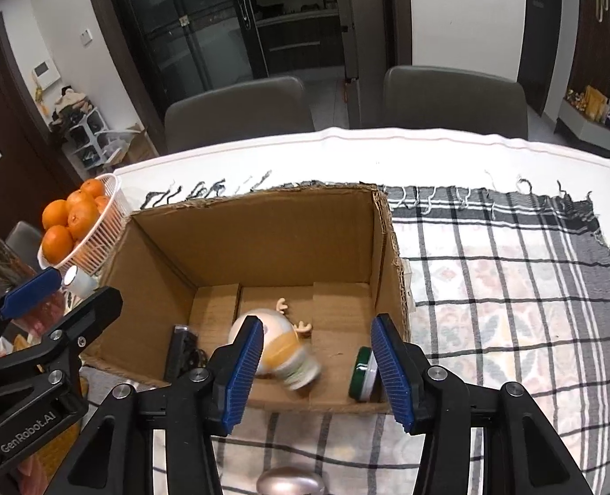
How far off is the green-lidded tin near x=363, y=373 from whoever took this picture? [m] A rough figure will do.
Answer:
Around 0.21 m.
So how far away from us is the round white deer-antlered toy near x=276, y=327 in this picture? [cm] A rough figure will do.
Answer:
I'd estimate 25 cm.
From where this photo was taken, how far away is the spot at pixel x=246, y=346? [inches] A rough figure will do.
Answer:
Looks like 4 in.
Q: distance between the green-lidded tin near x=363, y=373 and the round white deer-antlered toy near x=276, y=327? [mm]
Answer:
roughly 91 mm
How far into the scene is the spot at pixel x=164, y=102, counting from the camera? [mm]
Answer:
I'd say 1395 mm.
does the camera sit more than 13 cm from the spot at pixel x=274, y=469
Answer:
Yes.
